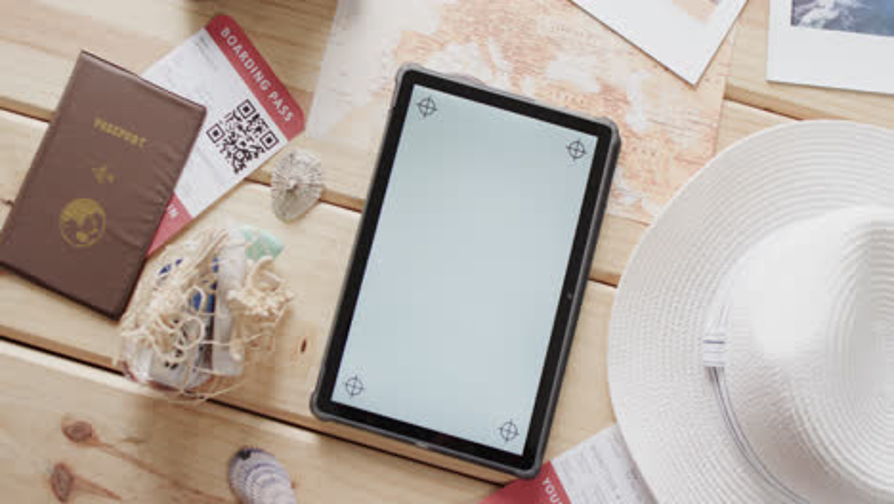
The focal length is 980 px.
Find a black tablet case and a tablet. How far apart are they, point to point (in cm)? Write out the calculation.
Black tablet case: at (572, 315), depth ≈ 66.3 cm
Tablet: at (468, 273), depth ≈ 66.2 cm
Offset across the image ≈ 7.6 cm
Depth offset = 66.3 - 66.2 = 0.1 cm
Distance = sqrt(offset across the image^2 + depth offset^2) = sqrt(7.6^2 + 0.1^2) = 7.6 cm
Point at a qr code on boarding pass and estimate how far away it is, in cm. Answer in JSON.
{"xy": [243, 136], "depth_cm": 69.3}
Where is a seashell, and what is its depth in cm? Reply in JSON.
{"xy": [297, 184], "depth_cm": 68.2}
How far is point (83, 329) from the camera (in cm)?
68.1
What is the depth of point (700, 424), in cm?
65.8
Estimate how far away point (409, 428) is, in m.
0.66
